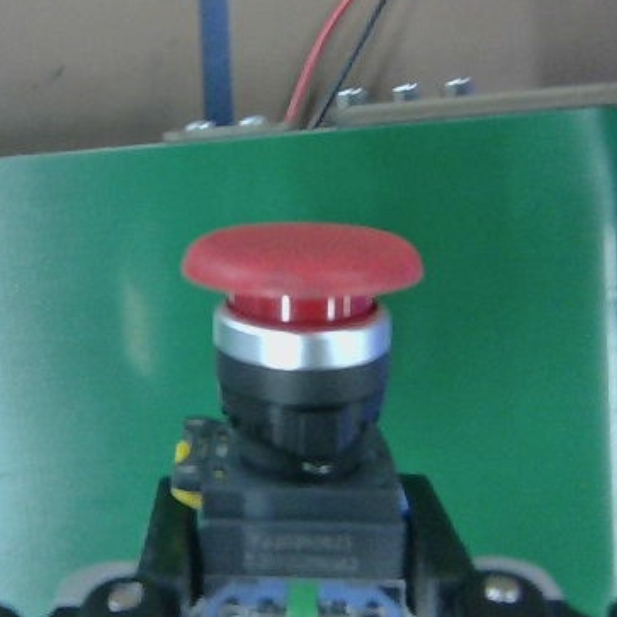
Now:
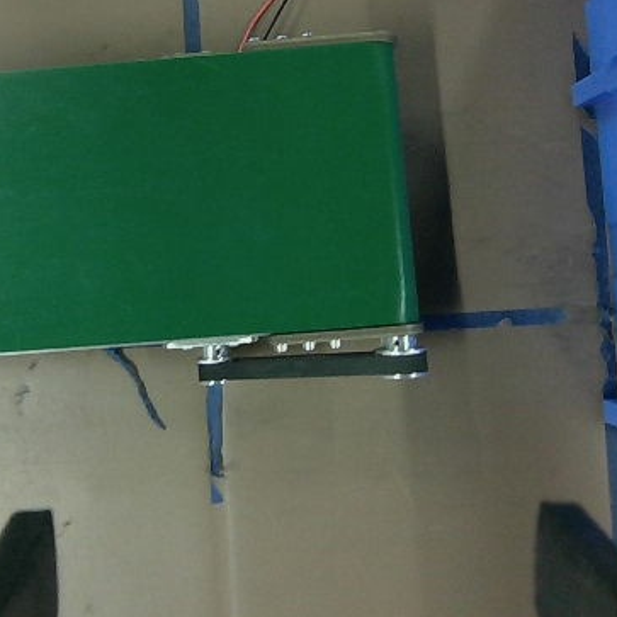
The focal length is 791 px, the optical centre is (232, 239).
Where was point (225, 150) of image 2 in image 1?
hidden
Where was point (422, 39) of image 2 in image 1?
out of view
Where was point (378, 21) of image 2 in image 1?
[551, 26]
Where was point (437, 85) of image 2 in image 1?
out of view
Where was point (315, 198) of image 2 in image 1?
[468, 421]
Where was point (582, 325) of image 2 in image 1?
out of view
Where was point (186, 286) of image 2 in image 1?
hidden
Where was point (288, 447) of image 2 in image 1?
out of view
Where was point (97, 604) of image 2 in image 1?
out of view
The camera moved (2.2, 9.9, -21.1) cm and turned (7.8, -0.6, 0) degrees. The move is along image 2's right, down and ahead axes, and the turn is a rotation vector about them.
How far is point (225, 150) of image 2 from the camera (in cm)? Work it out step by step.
In image 1: hidden, so can't triangulate
Depth ≈ 41.8 cm
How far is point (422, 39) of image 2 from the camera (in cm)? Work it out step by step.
In image 1: out of view, so can't triangulate
Depth ≈ 48.7 cm
